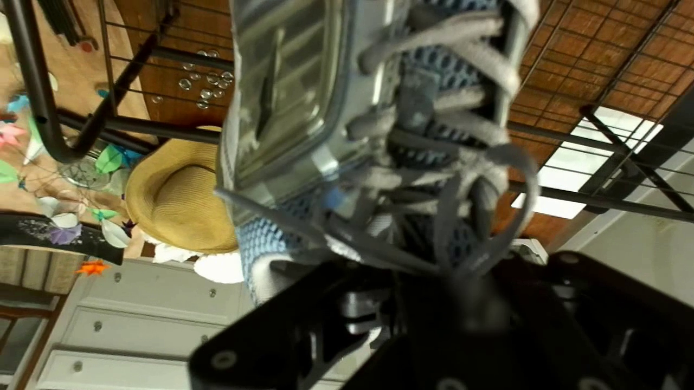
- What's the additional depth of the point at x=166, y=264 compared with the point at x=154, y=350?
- 1.0 feet
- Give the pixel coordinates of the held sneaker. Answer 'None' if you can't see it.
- x=293, y=103
